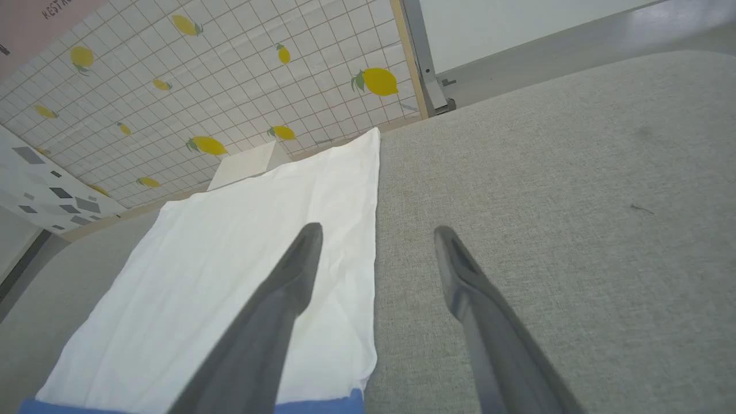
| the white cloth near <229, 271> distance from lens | 10.3 in |
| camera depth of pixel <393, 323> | 7.0 in |
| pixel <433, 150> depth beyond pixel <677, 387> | 6.3 in |
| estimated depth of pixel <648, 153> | 7.6 in |
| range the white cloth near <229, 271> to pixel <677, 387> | 12.0 in |
